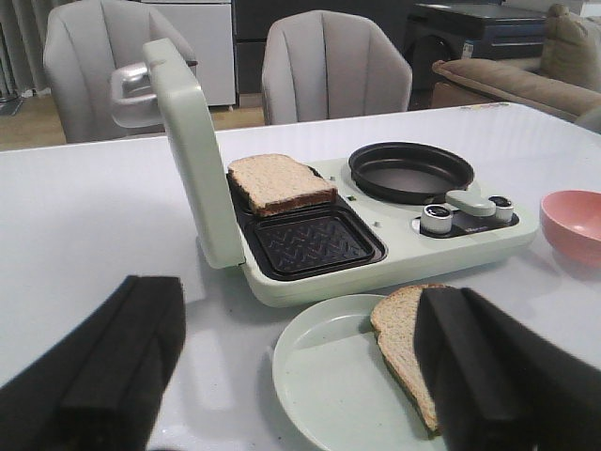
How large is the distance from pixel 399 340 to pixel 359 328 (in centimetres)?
4.3

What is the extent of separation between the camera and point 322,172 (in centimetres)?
64.4

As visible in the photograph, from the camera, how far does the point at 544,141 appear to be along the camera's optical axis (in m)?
0.93

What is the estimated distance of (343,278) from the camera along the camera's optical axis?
17.69 inches

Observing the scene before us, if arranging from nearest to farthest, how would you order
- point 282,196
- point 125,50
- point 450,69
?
point 282,196 < point 125,50 < point 450,69

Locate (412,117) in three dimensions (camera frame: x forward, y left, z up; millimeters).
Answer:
(1047, -252, 197)

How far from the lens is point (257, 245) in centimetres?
48.4

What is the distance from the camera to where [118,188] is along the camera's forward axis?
0.72 m

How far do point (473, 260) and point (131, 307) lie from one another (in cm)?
47.6

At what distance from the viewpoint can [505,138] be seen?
0.94m

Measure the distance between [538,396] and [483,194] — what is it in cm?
56.0

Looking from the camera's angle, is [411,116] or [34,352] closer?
[34,352]

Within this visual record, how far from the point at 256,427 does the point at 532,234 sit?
1.195ft

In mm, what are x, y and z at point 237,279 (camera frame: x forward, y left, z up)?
(520, 73, -84)

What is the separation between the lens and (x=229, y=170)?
609 mm

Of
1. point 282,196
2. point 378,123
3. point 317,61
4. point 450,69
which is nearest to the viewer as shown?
point 282,196

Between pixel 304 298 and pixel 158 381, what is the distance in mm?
360

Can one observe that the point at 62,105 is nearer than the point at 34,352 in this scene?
No

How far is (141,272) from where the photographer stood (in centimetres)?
53.8

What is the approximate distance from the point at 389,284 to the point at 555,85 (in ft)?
4.57

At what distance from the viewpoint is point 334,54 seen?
1454mm

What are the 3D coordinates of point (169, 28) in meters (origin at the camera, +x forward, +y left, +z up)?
(1.624, 0.462, 0.616)

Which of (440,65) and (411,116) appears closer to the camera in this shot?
(411,116)
